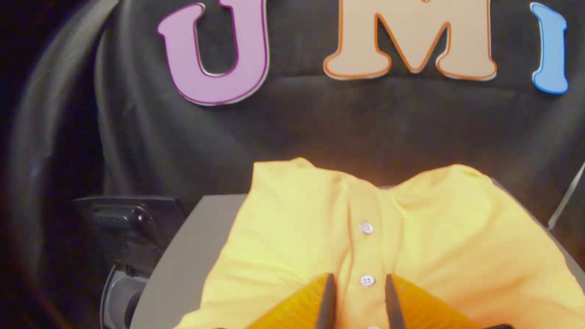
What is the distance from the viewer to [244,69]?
1.410ft

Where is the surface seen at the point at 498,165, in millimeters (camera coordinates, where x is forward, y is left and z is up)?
(407, -469, 9)

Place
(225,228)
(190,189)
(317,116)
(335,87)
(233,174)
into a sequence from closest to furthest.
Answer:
1. (225,228)
2. (335,87)
3. (317,116)
4. (233,174)
5. (190,189)

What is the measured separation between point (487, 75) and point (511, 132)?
0.172 m

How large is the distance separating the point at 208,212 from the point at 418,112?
397 millimetres

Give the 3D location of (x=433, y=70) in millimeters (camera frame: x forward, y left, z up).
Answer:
(341, -232, 201)

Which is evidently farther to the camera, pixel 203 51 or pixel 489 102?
pixel 203 51

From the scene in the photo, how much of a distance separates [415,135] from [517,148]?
268mm

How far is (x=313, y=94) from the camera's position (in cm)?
42.8

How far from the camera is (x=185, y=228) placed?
0.808 feet

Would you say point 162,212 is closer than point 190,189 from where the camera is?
Yes

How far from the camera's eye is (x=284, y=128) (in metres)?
0.488

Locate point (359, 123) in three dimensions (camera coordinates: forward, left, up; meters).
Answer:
(0.441, -0.124, 0.092)

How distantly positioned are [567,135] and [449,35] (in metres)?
0.439

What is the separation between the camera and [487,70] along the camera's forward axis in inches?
11.98

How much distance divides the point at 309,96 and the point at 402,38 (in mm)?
205

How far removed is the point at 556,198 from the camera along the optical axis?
40.3cm

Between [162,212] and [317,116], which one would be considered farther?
[317,116]

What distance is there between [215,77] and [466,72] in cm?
48.7

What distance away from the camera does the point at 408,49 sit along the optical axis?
33.0 cm

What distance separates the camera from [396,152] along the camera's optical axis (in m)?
0.457

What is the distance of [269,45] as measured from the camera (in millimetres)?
390

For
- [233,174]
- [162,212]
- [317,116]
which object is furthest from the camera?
[233,174]
